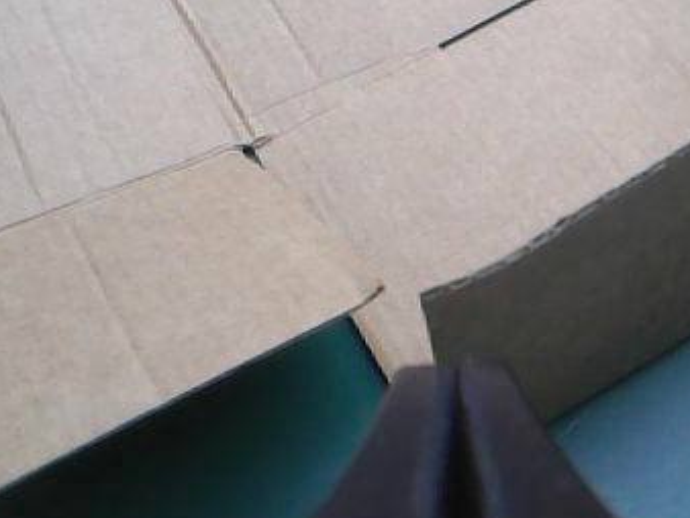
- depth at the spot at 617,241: 18 cm.
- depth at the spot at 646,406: 23 cm.
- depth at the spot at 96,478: 24 cm.
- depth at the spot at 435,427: 10 cm.
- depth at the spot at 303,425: 24 cm.
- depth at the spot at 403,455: 9 cm.
